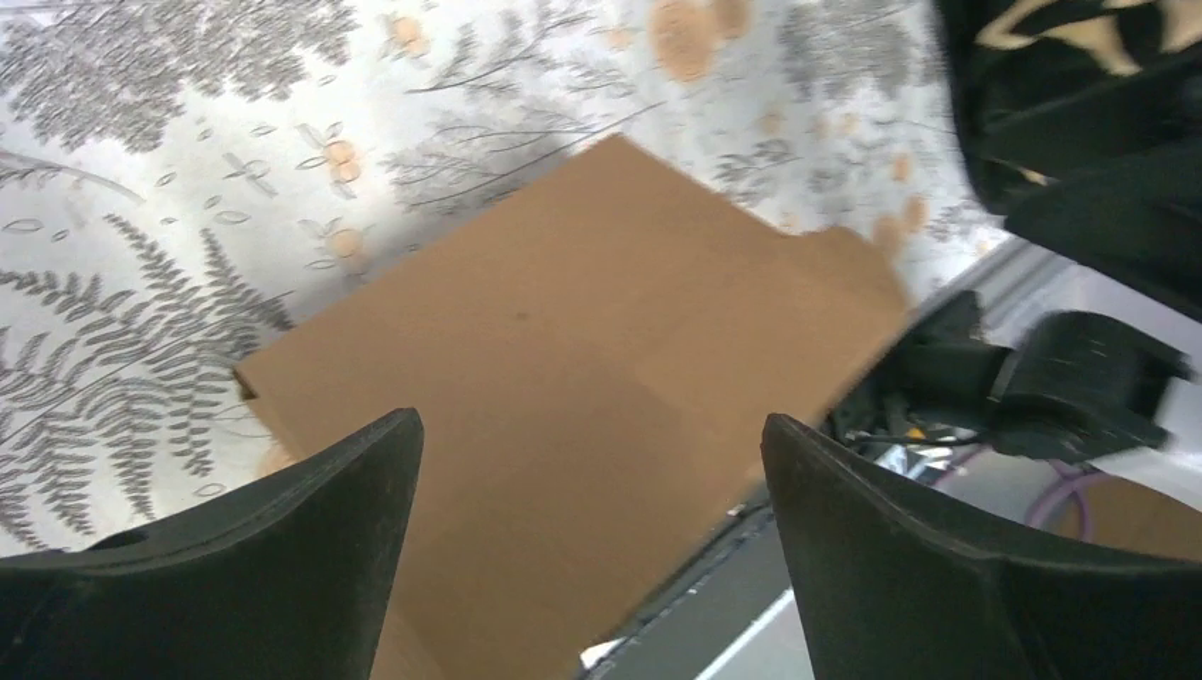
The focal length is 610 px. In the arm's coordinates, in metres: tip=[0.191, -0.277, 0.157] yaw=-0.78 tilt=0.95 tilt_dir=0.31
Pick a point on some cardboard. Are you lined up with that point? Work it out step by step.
Cardboard: at (594, 336)
Spot straight below the gripper: (519, 400)
Error right in the picture ~ 0.028 m
Error up in the picture ~ 0.019 m
Picture right, in the arm's axes = (cos(yaw), sin(yaw)) = (cos(-0.78), sin(-0.78)) = (0.711, -0.703)
Picture up, in the arm's axes = (-sin(yaw), cos(yaw)) = (0.703, 0.711)
Move = error right * picture right + error up * picture up = 0.028 * (0.711, -0.703) + 0.019 * (0.703, 0.711) = (0.033, -0.006) m
New position = tip + move = (0.191, -0.277) + (0.033, -0.006) = (0.224, -0.283) m
Length of the move = sqrt(0.033**2 + (-0.006)**2) = 0.034 m
Lined up (within 0.02 m)? 0.034 >= 0.02, so no
